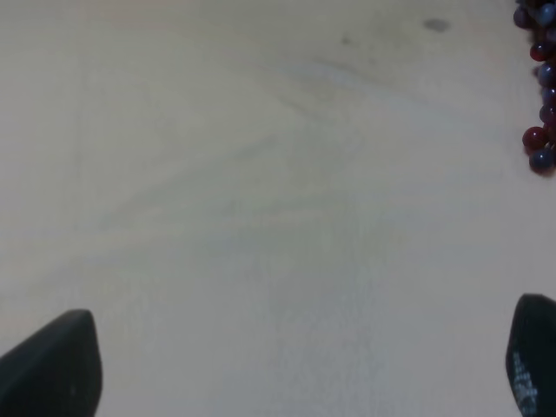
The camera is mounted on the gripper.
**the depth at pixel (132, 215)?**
0.407 m

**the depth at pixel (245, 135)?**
0.449 m

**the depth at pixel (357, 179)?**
0.426 m

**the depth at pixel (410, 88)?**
0.479 m

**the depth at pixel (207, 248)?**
0.392 m

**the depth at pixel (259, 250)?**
0.391 m

